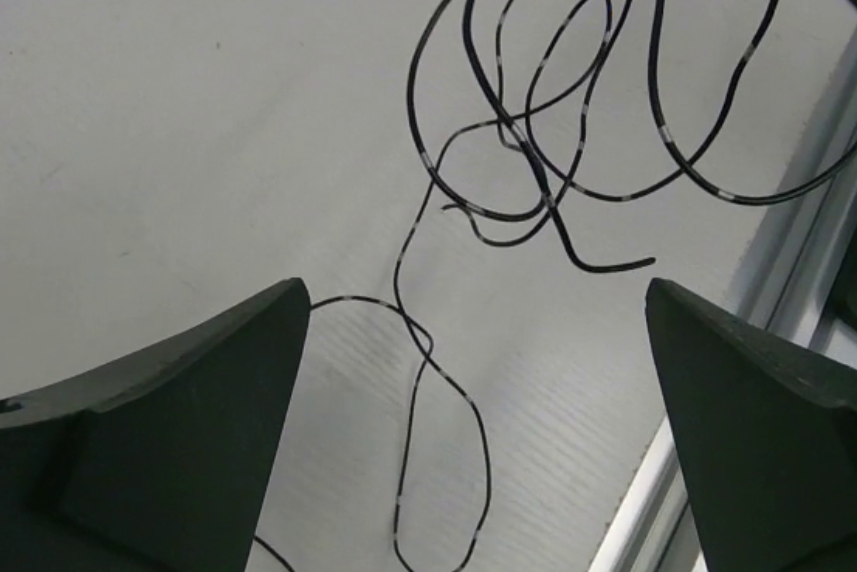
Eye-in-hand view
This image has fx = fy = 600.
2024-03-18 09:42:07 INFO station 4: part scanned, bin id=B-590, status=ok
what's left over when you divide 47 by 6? the remainder is 5, since 6 times 7 is 42.
How far does the aluminium rail at <789, 292> lie from the point of view of this shot? (in cm) 29.6 centimetres
How far laterally do the gripper fingers have to travel to be aligned with the aluminium rail at <789, 292>? (in cm) 17.0 centimetres right
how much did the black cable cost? can't tell from the photo
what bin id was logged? B-590
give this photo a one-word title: tangled
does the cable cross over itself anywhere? yes, it does
